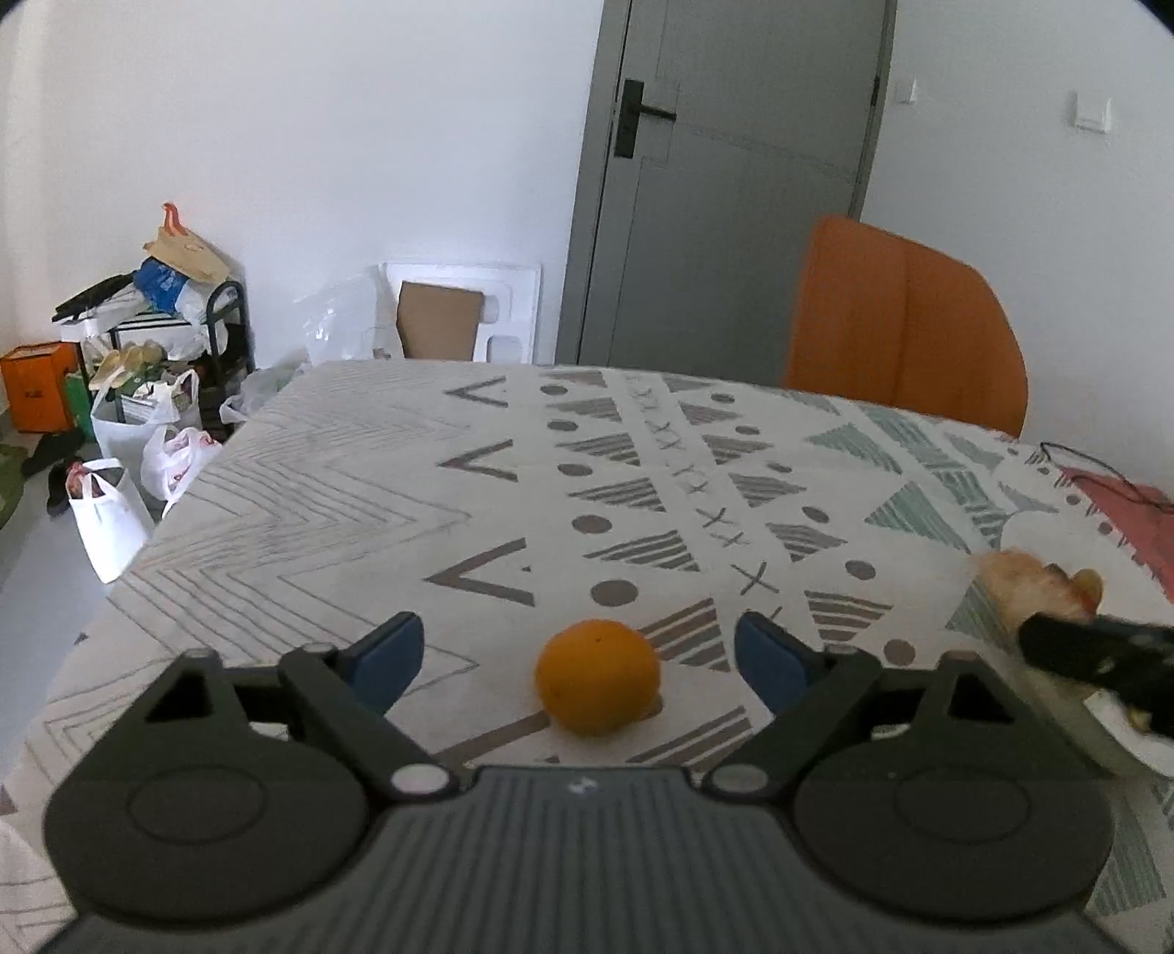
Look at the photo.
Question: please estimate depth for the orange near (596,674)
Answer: Approx. 15.6 centimeters

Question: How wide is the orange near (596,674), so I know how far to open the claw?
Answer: Approx. 3.8 centimeters

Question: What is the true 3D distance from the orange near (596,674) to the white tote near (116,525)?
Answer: Approx. 129.0 centimeters

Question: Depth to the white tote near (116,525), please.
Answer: Approx. 89.3 centimeters

